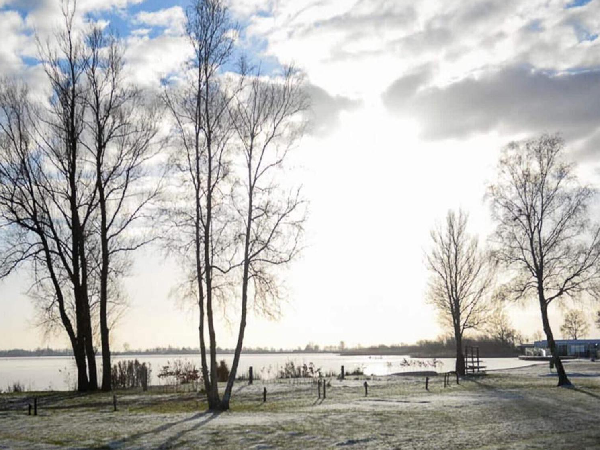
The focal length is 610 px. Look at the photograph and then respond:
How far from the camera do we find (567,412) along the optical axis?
2203cm

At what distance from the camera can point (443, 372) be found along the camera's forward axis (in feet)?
209

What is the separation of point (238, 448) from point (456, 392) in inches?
766

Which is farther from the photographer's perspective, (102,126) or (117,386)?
(117,386)

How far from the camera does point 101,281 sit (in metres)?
35.5

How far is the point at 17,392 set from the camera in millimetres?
34764

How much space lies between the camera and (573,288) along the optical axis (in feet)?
119

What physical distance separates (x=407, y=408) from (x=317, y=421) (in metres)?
5.21

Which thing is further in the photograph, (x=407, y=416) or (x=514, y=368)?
(x=514, y=368)

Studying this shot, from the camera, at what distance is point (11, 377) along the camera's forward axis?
73.7 m

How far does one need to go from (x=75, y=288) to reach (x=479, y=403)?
2291 centimetres

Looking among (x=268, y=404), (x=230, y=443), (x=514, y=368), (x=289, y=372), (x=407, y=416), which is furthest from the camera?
(x=514, y=368)

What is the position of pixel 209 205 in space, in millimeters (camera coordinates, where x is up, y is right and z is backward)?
(811, -3871, -26112)

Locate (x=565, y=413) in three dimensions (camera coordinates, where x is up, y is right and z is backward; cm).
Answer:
(-667, 939, -2177)

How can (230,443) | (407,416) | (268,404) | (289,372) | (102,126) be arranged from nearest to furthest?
1. (230,443)
2. (407,416)
3. (268,404)
4. (102,126)
5. (289,372)

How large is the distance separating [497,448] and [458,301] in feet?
135

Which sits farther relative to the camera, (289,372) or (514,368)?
(514,368)

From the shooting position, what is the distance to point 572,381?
39.6 m

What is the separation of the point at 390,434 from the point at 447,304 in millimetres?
40818

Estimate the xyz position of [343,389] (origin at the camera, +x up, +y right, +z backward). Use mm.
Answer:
(-9524, 2509, -35549)

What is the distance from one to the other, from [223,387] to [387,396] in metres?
12.4

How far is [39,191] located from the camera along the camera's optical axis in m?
35.4

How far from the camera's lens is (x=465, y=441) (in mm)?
16033
